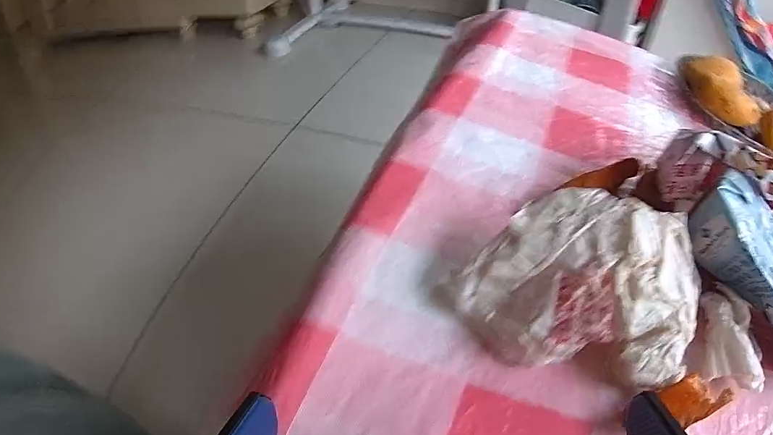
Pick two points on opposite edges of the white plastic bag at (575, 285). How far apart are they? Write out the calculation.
True size ≈ 7.5 cm
Opposite edges: (561, 360), (594, 190)
Size in the image = √((594 - 561)² + (360 - 190)²) = 173 px
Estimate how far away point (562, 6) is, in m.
1.004
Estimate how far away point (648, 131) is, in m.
0.302
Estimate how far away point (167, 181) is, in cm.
82.8
